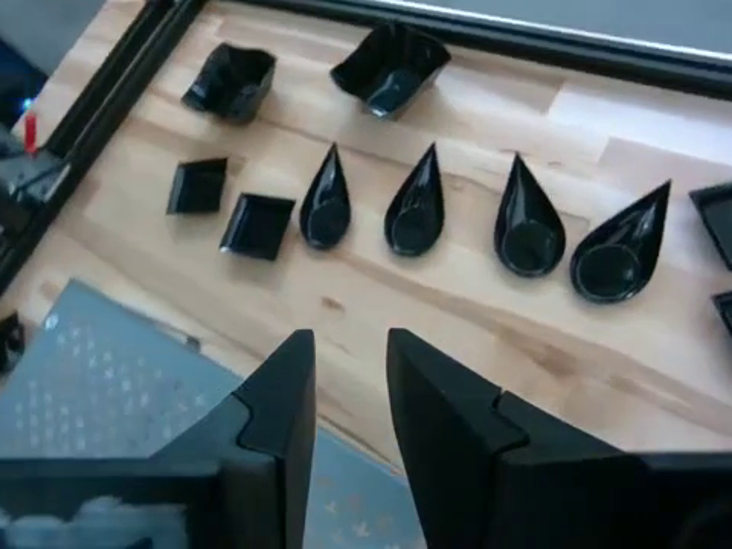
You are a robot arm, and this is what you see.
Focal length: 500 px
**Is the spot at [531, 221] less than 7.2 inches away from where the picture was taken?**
nope

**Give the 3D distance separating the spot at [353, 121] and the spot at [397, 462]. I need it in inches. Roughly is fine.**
about 12 inches

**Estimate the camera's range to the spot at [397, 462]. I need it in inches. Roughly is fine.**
about 14 inches

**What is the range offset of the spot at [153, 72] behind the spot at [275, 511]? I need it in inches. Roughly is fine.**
about 21 inches

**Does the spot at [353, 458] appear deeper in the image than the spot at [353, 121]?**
nope

